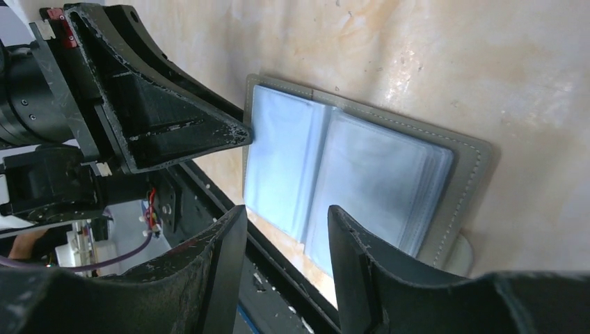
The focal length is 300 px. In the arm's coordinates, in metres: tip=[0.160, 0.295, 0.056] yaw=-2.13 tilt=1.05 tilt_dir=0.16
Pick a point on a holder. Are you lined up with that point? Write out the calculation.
Holder: at (383, 175)
Spot straight below the gripper: (334, 198)
Error right in the image ≈ 0.031 m
Error up in the image ≈ 0.018 m
Image right, in the arm's axes = (cos(yaw), sin(yaw)) = (cos(-2.13), sin(-2.13)) = (-0.531, -0.848)
Image up, in the arm's axes = (-sin(yaw), cos(yaw)) = (0.848, -0.531)
Move = error right × image right + error up × image up = 0.031 × (-0.531, -0.848) + 0.018 × (0.848, -0.531) = (-0.001, -0.036) m
New position = tip + move = (0.160, 0.295) + (-0.001, -0.036) = (0.159, 0.259) m
Length of the move = √((-0.001)² + (-0.036)²) = 0.036 m
Lined up (within 0.02 m)? 0.036 ≥ 0.02, so no
